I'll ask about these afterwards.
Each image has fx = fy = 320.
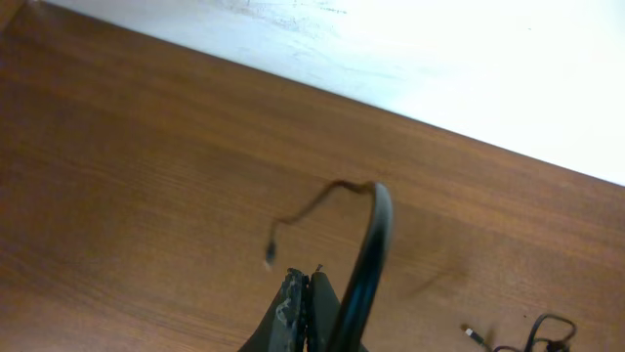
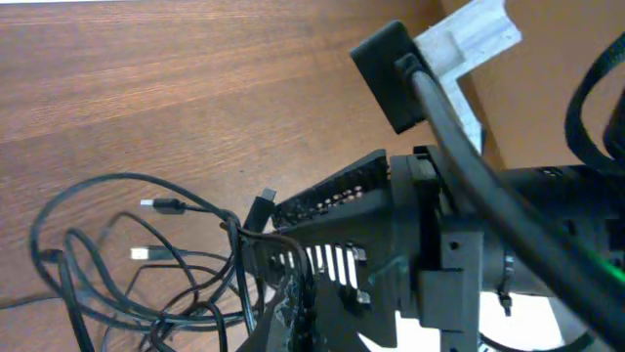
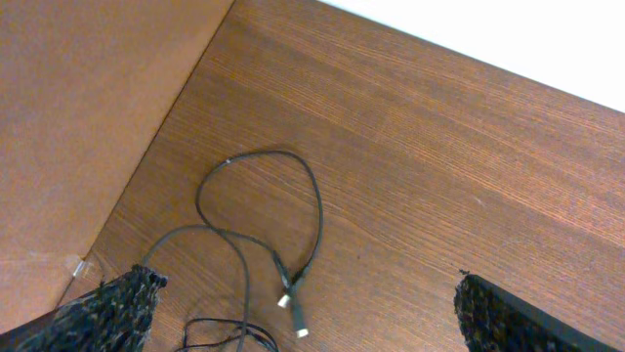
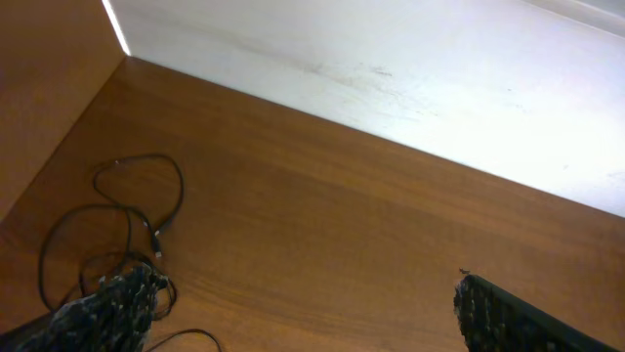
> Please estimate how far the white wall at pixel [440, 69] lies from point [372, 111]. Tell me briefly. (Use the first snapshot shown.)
Straight line: 143 millimeters.
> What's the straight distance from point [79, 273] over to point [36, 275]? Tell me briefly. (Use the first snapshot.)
Estimated: 54 millimeters.
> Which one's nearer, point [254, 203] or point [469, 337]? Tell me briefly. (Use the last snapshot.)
Looks like point [469, 337].
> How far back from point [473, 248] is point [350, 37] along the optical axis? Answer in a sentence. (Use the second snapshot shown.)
It's 507 millimeters deeper.
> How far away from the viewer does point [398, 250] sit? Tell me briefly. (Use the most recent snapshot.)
614 millimeters, roughly.
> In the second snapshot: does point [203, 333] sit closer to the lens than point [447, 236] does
Nope.
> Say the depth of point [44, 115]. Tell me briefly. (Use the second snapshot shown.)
Maybe 342 millimeters.
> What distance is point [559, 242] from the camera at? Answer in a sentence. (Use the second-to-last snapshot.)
The camera is 337 millimeters from point [559, 242].
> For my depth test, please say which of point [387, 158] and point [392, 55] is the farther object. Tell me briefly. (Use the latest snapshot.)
Looks like point [387, 158].
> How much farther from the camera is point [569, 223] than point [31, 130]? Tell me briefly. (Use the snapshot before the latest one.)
83 millimeters, approximately.
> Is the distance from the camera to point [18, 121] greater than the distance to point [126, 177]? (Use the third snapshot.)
Nope.
